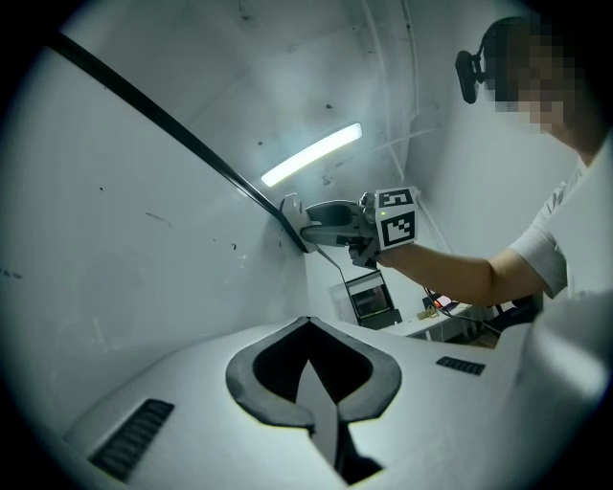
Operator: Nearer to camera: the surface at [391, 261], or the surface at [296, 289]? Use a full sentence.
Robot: Of the surface at [296, 289] and the surface at [391, 261], the one nearer the lens is the surface at [296, 289].
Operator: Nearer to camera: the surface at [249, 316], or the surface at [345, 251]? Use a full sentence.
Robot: Of the surface at [345, 251] and the surface at [249, 316], the one nearer the lens is the surface at [249, 316].
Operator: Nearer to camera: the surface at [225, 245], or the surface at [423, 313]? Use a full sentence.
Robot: Of the surface at [423, 313] and the surface at [225, 245], the one nearer the lens is the surface at [225, 245].
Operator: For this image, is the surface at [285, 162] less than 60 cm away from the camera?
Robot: no
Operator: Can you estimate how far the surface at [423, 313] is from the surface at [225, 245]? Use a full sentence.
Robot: The straight-line distance between the surface at [225, 245] and the surface at [423, 313] is 284.0 cm.
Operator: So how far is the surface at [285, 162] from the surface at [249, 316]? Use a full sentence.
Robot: The 3D distance between the surface at [285, 162] and the surface at [249, 316] comes to 158.3 cm.
